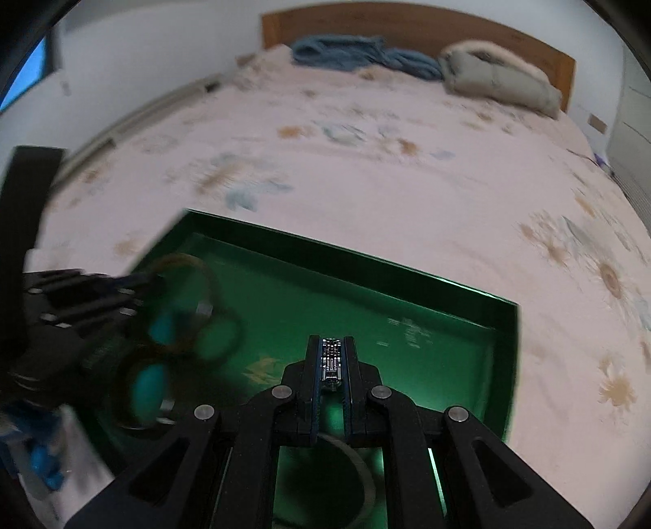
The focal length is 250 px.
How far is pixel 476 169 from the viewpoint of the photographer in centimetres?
30.4

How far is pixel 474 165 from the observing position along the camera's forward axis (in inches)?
12.35

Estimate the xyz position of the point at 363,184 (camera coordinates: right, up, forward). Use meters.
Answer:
(0.038, 0.109, 0.277)

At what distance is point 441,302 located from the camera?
164 millimetres

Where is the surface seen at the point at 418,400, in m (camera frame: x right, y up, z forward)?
(0.054, -0.076, 0.135)

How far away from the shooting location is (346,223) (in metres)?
0.235

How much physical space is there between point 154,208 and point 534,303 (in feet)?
1.539

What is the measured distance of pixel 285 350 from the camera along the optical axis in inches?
6.35

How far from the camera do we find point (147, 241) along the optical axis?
24.5 cm

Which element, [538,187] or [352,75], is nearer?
[538,187]

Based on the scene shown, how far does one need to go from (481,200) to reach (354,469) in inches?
11.78

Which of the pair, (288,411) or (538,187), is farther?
(538,187)

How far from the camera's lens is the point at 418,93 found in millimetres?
653

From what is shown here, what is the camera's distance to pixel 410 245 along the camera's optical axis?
21.3 cm

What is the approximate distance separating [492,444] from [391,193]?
0.849ft

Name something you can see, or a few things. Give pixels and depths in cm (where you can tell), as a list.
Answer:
- silver link bracelet [330, 358]
- green box [505, 349]: 13.0 cm
- pale ring [358, 460]

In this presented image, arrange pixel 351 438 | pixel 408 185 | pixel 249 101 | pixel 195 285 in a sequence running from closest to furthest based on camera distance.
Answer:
pixel 351 438 < pixel 195 285 < pixel 408 185 < pixel 249 101

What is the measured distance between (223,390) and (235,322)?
0.173 feet
